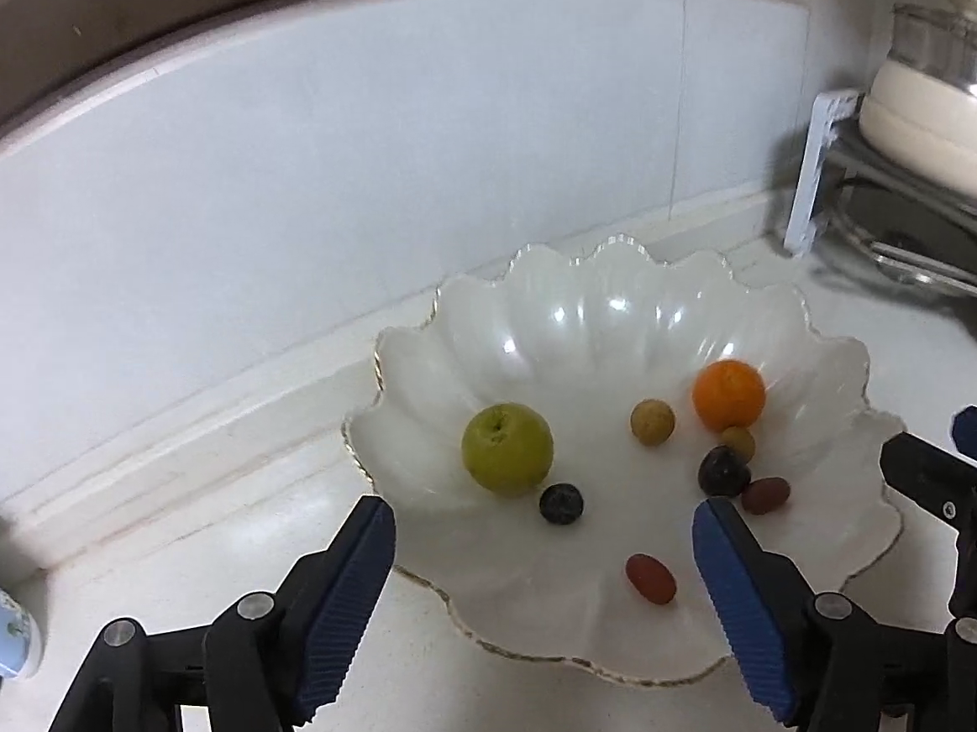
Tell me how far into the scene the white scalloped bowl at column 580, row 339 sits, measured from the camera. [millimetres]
about 349 millimetres
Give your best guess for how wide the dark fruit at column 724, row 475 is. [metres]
about 0.027 metres
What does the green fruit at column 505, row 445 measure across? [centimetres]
about 4.7 centimetres
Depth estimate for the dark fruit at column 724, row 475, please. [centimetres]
about 25.7 centimetres
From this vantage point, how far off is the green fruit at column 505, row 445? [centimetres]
about 25.3 centimetres
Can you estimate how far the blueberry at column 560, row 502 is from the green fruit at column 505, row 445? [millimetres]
about 42 millimetres
